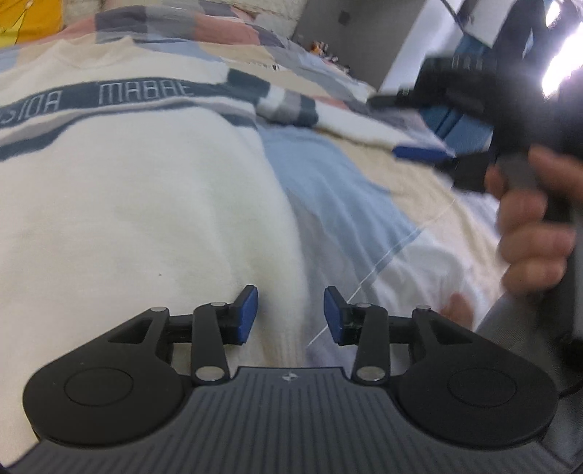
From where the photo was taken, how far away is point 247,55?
2.374 feet

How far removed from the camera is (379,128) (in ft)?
1.751

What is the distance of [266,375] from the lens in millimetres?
61

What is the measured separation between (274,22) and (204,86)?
1122 mm

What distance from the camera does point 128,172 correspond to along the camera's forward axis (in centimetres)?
17.7

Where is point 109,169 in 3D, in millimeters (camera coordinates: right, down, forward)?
(-139, -45, 171)

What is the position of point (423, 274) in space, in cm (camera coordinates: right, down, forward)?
(13.9, 4.7, 26.3)

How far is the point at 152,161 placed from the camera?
191 mm

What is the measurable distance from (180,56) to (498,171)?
557 millimetres

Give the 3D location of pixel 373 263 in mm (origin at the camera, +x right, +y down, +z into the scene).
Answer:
(79, 32, 255)

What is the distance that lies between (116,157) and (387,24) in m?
1.708

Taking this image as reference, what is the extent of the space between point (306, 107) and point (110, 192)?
0.408m

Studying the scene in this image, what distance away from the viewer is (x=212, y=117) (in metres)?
0.261

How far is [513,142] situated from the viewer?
0.128 m

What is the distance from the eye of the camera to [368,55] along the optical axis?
1.383 metres

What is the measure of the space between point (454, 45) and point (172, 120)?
2207 mm

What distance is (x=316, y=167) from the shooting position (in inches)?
13.77

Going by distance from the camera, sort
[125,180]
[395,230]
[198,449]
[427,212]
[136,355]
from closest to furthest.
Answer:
[198,449] < [136,355] < [125,180] < [395,230] < [427,212]

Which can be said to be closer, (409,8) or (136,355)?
(136,355)

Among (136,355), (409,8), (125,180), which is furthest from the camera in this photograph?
(409,8)

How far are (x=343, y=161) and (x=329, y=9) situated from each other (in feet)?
4.902

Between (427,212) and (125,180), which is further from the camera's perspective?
(427,212)

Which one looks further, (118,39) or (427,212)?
(118,39)
